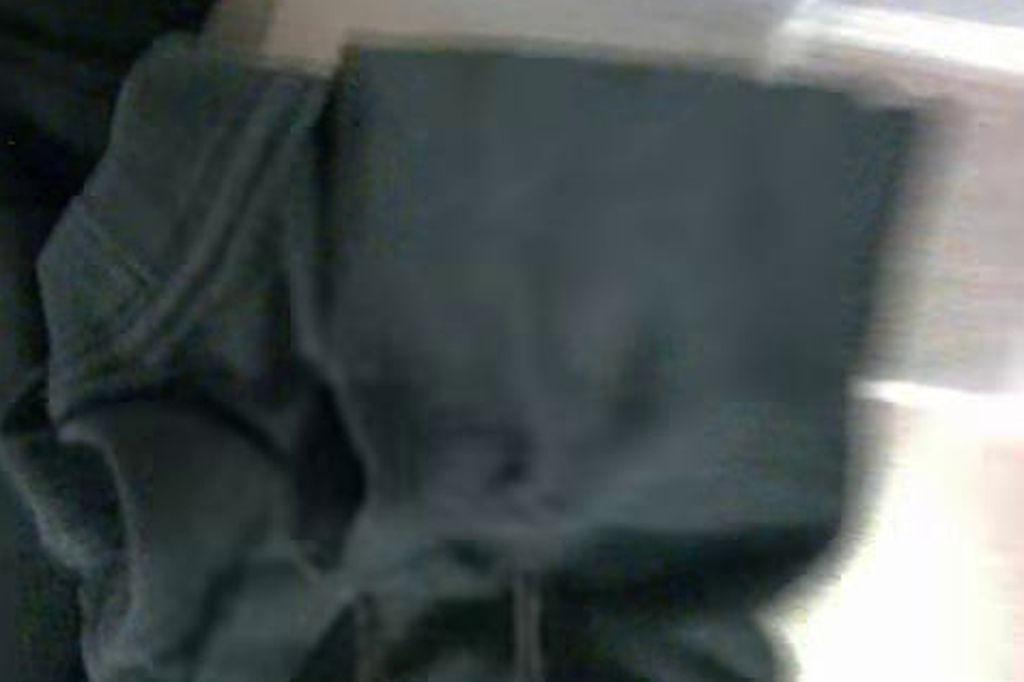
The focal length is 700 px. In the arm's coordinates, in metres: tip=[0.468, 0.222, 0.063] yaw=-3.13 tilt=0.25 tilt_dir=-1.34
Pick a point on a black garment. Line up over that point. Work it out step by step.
Black garment: at (420, 431)
Going straight down, the gripper lands at: (433, 517)
Gap right in the image ≈ -0.004 m
Gap up in the image ≈ 0.016 m
Image right, in the arm's axes = (cos(yaw), sin(yaw)) = (cos(-3.13), sin(-3.13)) = (-1.000, -0.012)
Image up, in the arm's axes = (-sin(yaw), cos(yaw)) = (0.012, -1.000)
Move = gap right * image right + gap up * image up = -0.004 * (-1.000, -0.012) + 0.016 * (0.012, -1.000) = (0.004, -0.016) m
Target = tip + move = (0.468, 0.222) + (0.004, -0.016) = (0.472, 0.206) m
Distance to move = sqrt(0.004^2 + (-0.016)^2) = 0.016 m
Lined up already (within 0.02 m)? 0.016 < 0.02, so yes
